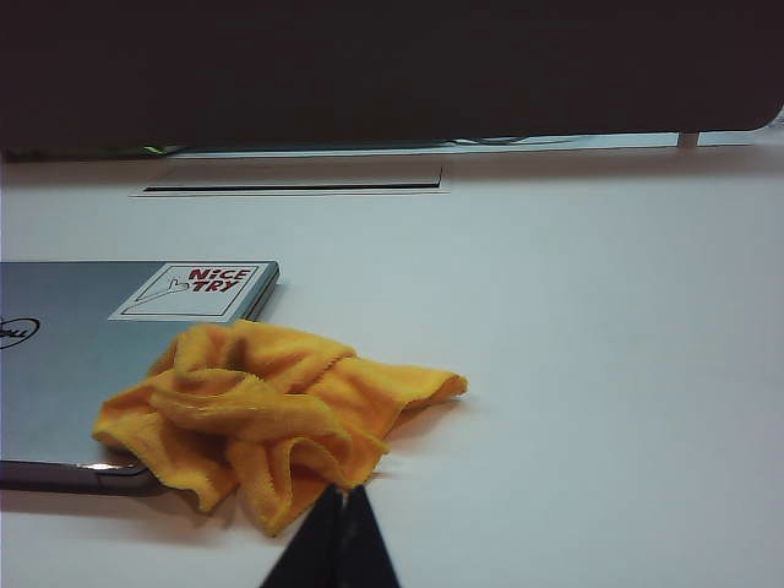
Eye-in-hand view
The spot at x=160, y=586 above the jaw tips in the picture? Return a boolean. False
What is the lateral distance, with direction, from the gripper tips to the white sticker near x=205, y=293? 14.4 cm left
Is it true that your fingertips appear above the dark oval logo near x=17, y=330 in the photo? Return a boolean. False
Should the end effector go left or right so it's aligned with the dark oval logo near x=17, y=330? Left
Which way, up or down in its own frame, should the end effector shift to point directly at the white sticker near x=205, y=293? Down
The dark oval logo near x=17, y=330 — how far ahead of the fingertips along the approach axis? 25.4 cm
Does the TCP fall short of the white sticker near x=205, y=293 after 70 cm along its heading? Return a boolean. False
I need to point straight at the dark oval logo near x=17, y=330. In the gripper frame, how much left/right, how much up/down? 26.5 cm left / 14.7 cm down
